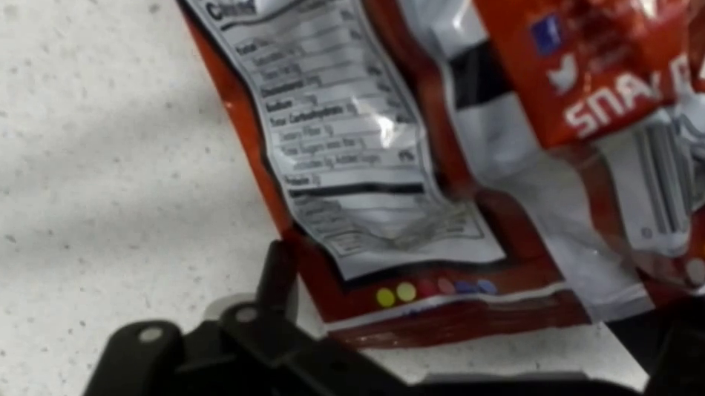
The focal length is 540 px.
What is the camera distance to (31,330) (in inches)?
7.66

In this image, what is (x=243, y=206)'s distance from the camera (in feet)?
0.553

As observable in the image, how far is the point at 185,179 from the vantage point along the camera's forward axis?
167 millimetres

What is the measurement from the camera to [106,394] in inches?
3.59

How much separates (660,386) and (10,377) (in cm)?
21.7

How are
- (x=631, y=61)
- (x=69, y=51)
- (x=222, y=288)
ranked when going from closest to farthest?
(x=631, y=61) < (x=69, y=51) < (x=222, y=288)

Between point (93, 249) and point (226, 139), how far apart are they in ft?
0.207

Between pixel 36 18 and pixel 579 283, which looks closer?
pixel 579 283

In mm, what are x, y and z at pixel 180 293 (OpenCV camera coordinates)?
(-58, 32, 183)

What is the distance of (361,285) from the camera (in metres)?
0.140

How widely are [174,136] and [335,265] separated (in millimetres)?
65

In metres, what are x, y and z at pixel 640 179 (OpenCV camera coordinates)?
(0.049, -0.003, 0.093)

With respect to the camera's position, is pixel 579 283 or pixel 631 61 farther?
pixel 579 283

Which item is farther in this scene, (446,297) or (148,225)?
(148,225)

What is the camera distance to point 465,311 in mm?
135

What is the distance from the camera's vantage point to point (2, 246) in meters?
0.182

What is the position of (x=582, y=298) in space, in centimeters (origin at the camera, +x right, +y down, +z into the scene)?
(4.9, 2.1, 11.7)

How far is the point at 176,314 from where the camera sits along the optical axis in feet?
0.611

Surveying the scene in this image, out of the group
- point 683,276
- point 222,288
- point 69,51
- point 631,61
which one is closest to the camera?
point 631,61

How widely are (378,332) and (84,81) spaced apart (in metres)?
0.111

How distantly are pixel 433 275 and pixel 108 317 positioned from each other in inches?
4.83

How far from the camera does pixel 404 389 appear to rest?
8.7 cm
